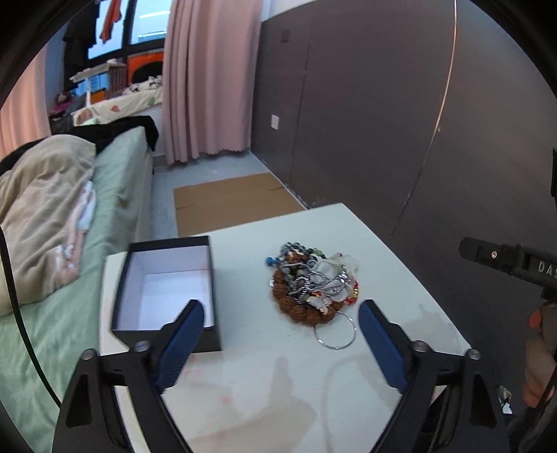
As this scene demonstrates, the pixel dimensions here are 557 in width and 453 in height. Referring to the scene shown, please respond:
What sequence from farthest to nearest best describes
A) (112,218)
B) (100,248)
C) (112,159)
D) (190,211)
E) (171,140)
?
(171,140)
(190,211)
(112,159)
(112,218)
(100,248)

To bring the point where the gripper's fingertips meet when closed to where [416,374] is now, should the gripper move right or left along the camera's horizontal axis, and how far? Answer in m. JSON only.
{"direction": "right", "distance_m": 0.046}

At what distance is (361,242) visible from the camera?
0.34 m

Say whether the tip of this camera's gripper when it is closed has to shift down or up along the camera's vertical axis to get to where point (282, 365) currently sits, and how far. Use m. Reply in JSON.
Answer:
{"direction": "down", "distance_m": 0.091}

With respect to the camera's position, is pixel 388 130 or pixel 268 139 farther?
pixel 268 139

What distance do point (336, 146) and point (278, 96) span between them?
0.62 metres

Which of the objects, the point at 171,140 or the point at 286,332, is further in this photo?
the point at 171,140

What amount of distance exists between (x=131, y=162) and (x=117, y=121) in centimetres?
61.9

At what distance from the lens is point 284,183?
4.385 feet

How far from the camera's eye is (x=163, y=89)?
3.229 ft

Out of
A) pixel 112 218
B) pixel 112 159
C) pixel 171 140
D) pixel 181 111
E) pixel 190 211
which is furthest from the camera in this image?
pixel 171 140

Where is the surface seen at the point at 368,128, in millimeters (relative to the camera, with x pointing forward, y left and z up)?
(662, -323, 417)

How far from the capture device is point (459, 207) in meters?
0.44

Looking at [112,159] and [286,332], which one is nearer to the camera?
[286,332]

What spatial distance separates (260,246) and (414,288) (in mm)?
244

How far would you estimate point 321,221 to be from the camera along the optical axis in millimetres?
368

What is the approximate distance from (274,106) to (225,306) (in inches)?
53.57

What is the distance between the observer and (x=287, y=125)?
3.730 feet

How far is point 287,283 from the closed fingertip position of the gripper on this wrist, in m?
0.12

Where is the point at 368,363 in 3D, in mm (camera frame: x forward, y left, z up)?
(197, -98, -135)

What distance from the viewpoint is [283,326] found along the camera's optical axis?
228mm

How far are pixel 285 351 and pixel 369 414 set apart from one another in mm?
119

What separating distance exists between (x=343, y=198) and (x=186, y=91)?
1.27m

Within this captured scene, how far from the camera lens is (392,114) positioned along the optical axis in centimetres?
54.6

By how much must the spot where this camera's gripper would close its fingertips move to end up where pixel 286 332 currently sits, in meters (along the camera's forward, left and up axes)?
(0.093, -0.007, -0.065)

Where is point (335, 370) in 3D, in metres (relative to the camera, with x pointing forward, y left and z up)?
(0.193, -0.058, -0.135)

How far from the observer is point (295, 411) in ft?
0.52
